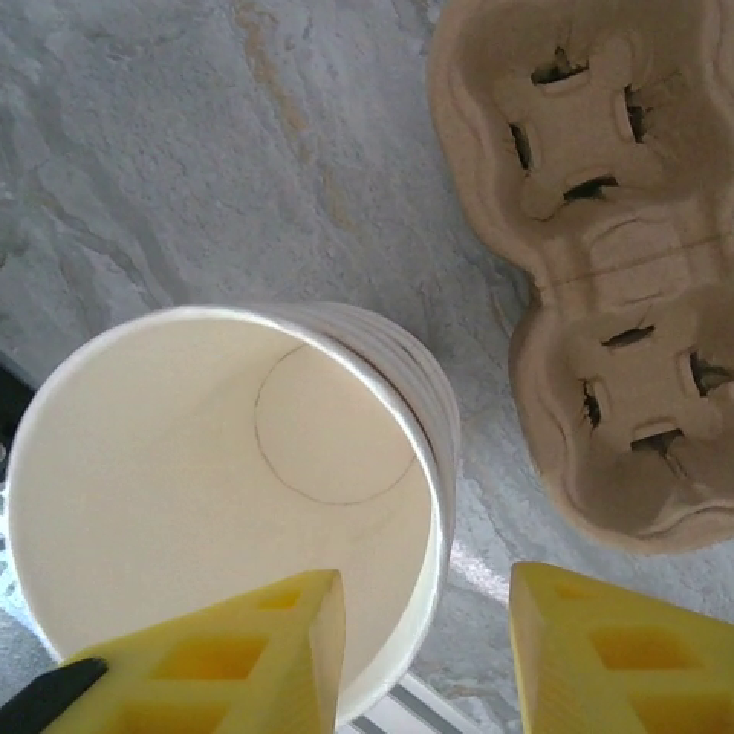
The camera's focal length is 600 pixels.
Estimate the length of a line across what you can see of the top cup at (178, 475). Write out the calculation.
Actual span: about 8.5 cm
Opposite edges: (15, 437), (451, 540)
Span in the image = sqrt((451 - 15)^2 + (540 - 437)^2) = 448 px
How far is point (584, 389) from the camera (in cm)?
25.3
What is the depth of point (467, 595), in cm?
31.9
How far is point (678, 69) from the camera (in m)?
0.212
